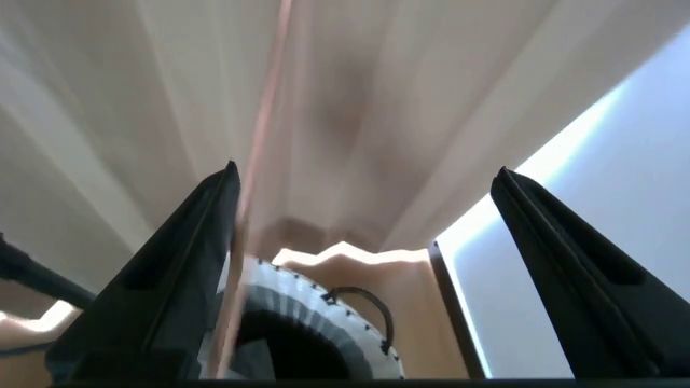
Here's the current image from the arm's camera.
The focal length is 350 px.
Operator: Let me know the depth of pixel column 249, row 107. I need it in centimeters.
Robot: 44.5 cm
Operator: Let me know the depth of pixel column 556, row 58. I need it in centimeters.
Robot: 49.0 cm
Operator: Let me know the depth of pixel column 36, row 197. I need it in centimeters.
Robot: 53.1 cm
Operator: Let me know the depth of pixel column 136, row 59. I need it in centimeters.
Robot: 36.0 cm
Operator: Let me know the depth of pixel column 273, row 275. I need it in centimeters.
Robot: 68.3 cm
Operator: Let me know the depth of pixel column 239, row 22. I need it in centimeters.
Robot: 34.3 cm
